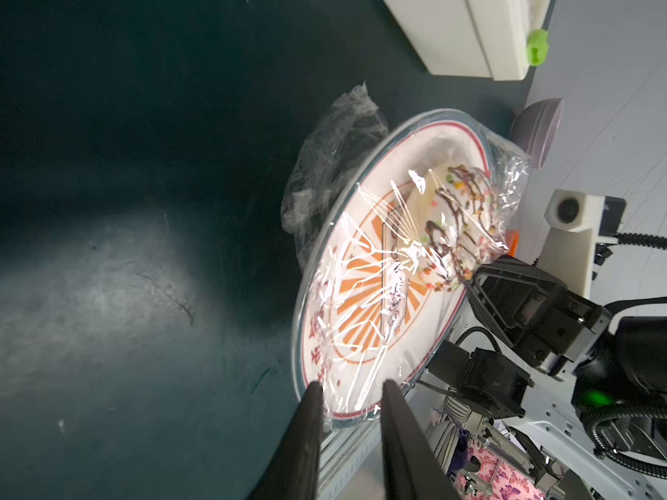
- the point at (88, 313) range from camera: 0.116 meters
- camera range to the point at (562, 160): 0.534 meters
- the point at (157, 94) range from camera: 0.108 meters
- the point at (352, 351) camera depth: 0.142 meters
